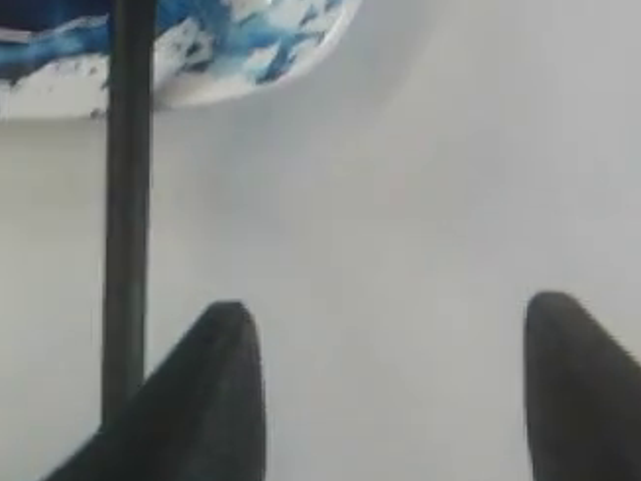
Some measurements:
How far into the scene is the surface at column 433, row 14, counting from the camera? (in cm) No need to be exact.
Around 27 cm
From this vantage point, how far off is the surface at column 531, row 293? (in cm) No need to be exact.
Around 27 cm
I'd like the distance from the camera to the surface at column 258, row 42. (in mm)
Around 260 mm
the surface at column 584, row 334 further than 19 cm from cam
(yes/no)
No
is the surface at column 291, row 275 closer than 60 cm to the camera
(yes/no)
Yes
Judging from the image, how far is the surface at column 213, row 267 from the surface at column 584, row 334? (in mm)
Around 186 mm
